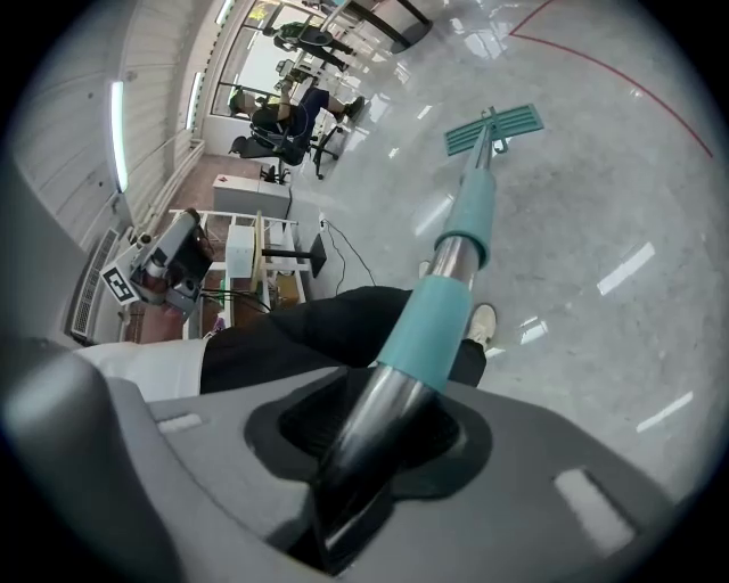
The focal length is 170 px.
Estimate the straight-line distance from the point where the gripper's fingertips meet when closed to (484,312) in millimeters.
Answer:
687

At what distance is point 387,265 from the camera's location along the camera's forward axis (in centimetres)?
106.2

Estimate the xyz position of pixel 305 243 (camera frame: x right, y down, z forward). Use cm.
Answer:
(-87.6, -60.9, 217.4)

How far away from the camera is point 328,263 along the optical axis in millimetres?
1663

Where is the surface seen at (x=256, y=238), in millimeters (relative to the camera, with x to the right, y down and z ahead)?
(-990, -432, 1290)

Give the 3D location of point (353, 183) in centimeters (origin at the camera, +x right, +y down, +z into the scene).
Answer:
(-14.7, -89.6, 132.5)

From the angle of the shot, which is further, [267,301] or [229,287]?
[267,301]

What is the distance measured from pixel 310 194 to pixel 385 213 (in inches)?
62.61

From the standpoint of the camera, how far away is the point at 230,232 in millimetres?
1152

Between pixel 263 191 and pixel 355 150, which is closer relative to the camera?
pixel 355 150

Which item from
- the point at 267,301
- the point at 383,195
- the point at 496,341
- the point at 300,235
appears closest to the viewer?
the point at 496,341

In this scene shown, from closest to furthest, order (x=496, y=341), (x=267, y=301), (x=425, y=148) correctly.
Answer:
(x=496, y=341) < (x=425, y=148) < (x=267, y=301)

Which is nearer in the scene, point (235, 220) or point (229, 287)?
point (229, 287)

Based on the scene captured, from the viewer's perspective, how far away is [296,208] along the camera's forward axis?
2556 millimetres

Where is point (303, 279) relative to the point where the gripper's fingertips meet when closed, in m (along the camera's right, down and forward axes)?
(-0.904, -0.170, 2.109)

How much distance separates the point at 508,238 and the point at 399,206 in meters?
0.64

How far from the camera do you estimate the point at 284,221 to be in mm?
2321

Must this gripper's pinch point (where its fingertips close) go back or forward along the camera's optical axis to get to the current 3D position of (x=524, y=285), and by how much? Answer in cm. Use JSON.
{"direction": "forward", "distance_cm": 40.5}

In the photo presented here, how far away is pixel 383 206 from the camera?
107.0 cm

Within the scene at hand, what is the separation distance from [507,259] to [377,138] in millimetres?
1264

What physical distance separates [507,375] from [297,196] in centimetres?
327.0

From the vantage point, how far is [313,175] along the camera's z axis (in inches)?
78.76

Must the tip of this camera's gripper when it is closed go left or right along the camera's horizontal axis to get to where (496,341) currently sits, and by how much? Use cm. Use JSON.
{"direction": "right", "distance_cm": 52.2}

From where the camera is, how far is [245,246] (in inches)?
46.48

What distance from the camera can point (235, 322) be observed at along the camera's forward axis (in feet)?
5.85

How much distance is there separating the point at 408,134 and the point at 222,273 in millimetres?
2192

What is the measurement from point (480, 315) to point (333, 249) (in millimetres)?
1351
